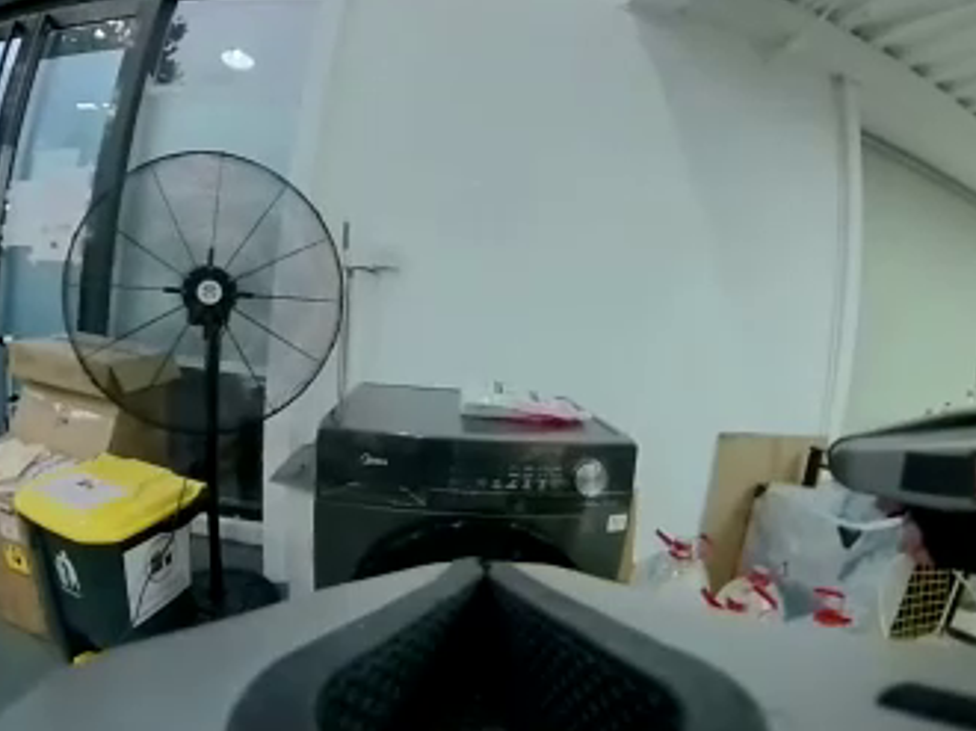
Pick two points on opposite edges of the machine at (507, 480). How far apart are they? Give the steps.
Physical size ≈ 60.6 cm
Opposite edges: (309, 484), (634, 478)
Size in the image = √((634 − 309)² + (484 − 478)²) = 325 px
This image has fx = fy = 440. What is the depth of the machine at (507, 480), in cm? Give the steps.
Depth = focal length × physical size ÷ size in the image = 440 × 60.6 ÷ 325 = 82.0 cm
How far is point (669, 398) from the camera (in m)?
1.627
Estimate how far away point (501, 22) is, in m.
1.479
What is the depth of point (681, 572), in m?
1.249
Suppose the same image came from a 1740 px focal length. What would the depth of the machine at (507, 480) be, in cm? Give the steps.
Depth = focal length × physical size ÷ size in the image = 1740 × 60.6 ÷ 325 = 324.4 cm
